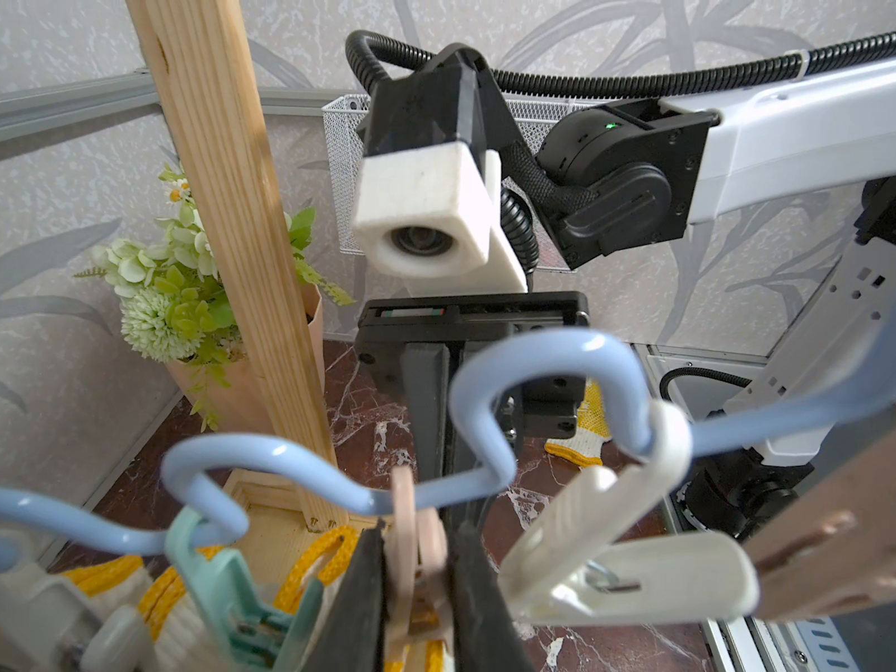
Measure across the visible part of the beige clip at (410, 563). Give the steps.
Actual size ≈ 1.3 cm
Edge pixels: (386, 564), (446, 563)
Size in the image = √((446 − 386)² + (564 − 563)²) = 60 px
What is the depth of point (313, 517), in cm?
42.8
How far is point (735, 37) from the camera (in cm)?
44.9
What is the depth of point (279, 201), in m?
0.227
